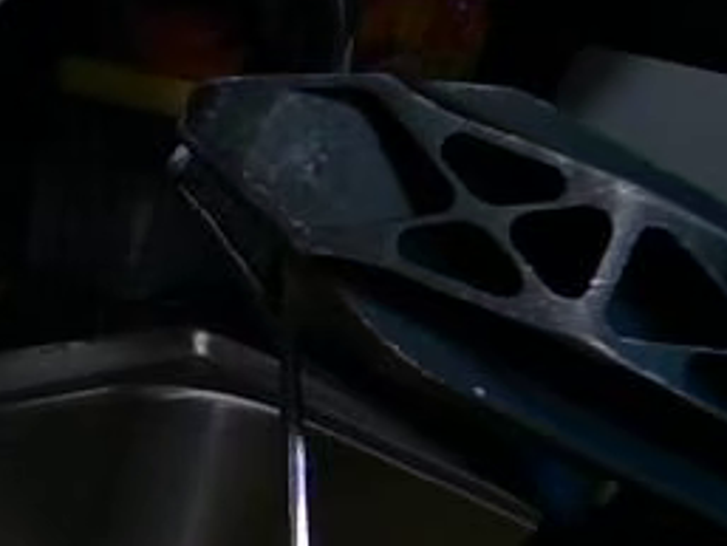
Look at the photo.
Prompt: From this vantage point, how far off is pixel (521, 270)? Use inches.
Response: ~4.2 inches

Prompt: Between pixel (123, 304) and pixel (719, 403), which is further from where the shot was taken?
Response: pixel (123, 304)

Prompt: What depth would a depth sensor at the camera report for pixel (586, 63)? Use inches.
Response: ~31.2 inches

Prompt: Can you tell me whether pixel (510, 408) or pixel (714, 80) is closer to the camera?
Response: pixel (510, 408)

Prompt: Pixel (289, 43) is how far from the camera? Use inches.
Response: ~4.7 inches

